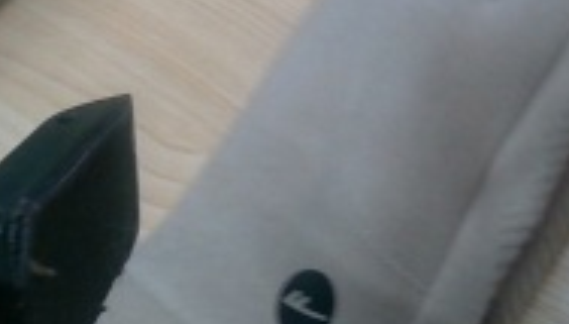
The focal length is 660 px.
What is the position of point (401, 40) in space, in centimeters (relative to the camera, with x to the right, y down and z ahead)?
(2.8, -2.9, 15.5)

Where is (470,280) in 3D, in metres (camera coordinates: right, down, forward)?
(0.038, 0.024, 0.136)

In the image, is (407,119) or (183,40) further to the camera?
(183,40)

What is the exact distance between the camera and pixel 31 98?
249mm

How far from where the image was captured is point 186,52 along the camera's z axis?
0.231 meters

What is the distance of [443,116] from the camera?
14.5 centimetres

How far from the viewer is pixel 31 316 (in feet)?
0.233

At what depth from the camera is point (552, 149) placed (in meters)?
0.141

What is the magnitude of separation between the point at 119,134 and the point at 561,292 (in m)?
0.108

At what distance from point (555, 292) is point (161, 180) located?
117 millimetres

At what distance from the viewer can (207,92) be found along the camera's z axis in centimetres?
21.9

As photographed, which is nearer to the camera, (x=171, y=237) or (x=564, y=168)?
(x=564, y=168)

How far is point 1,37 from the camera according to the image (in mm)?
275

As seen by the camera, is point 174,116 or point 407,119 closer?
point 407,119

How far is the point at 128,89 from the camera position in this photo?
0.233 meters

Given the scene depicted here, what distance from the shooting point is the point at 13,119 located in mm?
247

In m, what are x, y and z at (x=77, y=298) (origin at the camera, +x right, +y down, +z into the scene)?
(-0.025, 0.016, 0.082)

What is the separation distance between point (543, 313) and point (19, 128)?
187 millimetres

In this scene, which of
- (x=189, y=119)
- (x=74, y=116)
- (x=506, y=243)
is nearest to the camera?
(x=74, y=116)

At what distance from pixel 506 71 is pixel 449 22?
0.72 inches

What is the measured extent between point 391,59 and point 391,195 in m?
0.034

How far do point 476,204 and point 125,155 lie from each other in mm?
79

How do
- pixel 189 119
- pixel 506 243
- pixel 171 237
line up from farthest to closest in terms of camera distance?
pixel 189 119 → pixel 171 237 → pixel 506 243
